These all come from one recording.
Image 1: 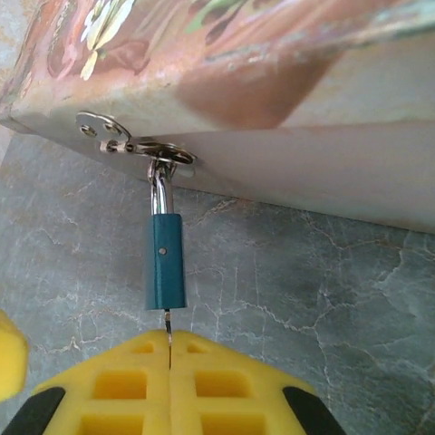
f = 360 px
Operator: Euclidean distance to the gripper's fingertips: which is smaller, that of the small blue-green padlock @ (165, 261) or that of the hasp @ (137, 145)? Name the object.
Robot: small blue-green padlock
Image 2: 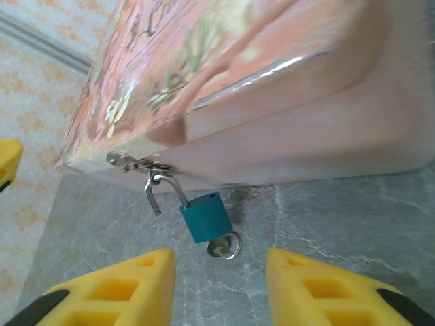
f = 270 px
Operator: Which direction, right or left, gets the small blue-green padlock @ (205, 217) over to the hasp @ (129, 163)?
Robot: left
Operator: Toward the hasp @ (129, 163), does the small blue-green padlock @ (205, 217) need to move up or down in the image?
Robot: up
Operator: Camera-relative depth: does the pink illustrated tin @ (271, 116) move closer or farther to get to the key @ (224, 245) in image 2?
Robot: farther
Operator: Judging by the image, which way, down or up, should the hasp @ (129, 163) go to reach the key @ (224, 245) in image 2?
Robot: down
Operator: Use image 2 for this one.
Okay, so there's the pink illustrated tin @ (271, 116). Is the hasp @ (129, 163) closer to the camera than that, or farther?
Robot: farther
